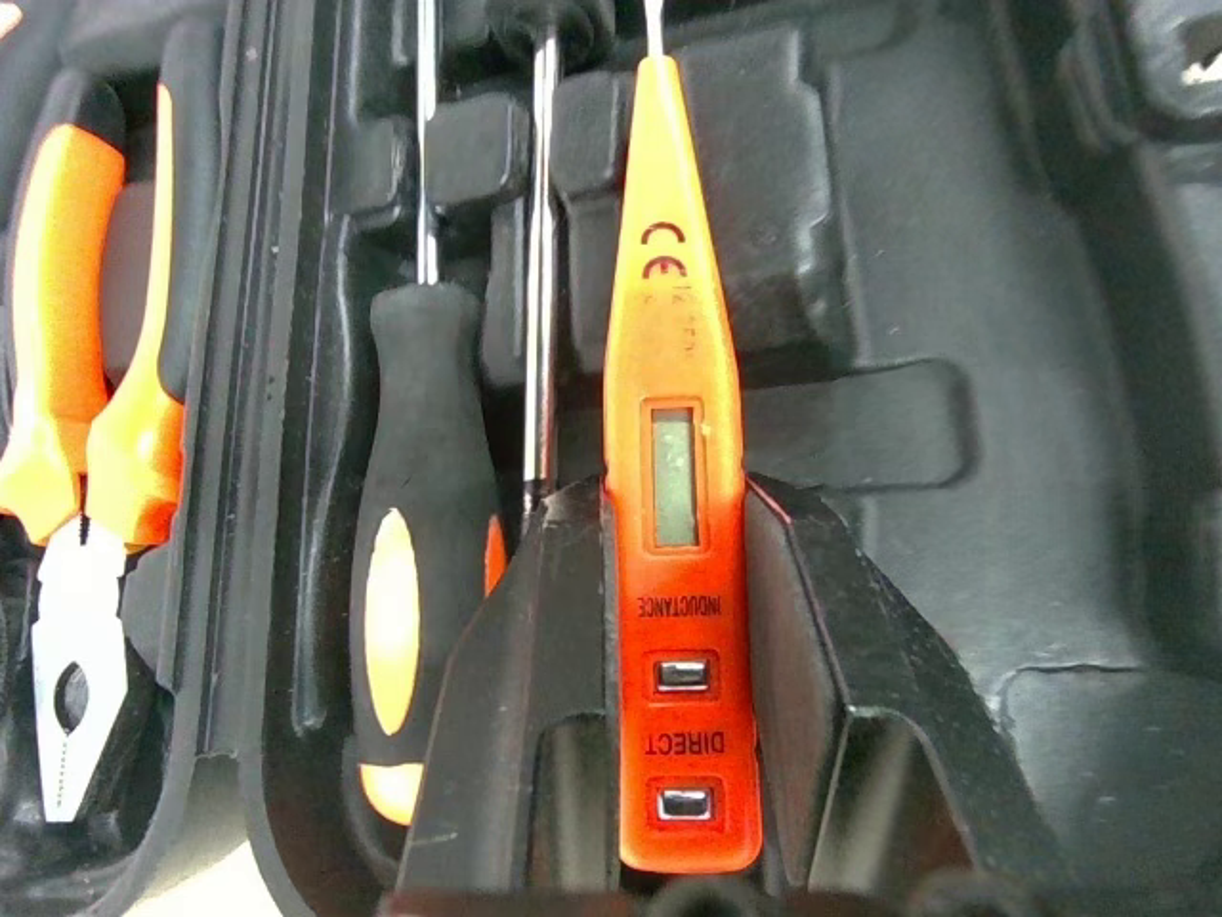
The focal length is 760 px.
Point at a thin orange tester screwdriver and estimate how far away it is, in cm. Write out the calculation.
Location: (669, 480)
Edges: (605, 439), (741, 434)
Size in the image = sqrt((741 - 605)**2 + (439 - 434)**2) = 136 px
Real size ~ 1.7 cm
Depth = focal length * real size / size in the image = 760 * 1.7 / 136 = 9.5 cm
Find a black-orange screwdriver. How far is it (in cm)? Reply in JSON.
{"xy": [405, 633], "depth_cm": 10.7}
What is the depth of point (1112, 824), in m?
0.095
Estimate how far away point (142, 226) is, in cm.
14.8
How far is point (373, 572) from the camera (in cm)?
11.0
